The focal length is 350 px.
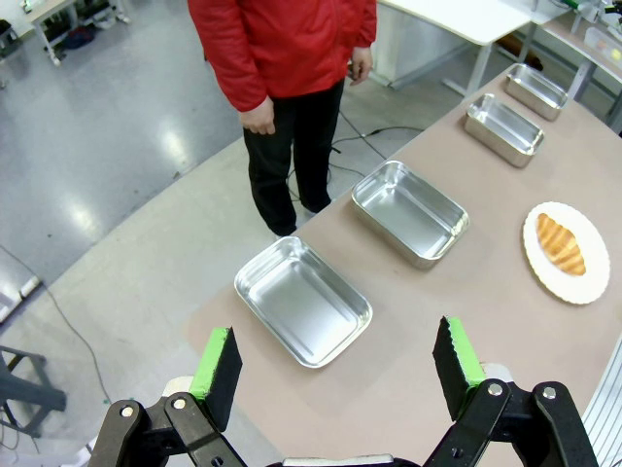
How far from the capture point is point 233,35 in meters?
0.615

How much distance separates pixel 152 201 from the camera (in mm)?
1758

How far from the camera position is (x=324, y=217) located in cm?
61.7

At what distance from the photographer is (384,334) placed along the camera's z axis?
0.512 metres

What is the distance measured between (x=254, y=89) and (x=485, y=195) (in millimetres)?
540

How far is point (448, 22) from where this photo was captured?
40.63 inches

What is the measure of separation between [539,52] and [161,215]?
3.302 metres

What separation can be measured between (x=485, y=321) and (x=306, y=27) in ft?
2.210

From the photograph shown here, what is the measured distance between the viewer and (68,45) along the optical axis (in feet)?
9.361

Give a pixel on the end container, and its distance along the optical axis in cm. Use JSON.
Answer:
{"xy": [302, 302], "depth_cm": 54.3}

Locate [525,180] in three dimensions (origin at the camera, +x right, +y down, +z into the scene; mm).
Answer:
(460, -126, 657)

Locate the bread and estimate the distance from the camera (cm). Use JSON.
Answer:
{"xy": [561, 242], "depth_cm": 53.4}

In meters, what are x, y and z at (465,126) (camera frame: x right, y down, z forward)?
(0.343, -0.250, 0.712)

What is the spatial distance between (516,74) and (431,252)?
675 millimetres

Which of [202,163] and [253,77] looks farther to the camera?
[202,163]

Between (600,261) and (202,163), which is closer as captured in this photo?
(600,261)

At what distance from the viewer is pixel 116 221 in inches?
67.19

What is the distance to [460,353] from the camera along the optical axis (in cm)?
10.8
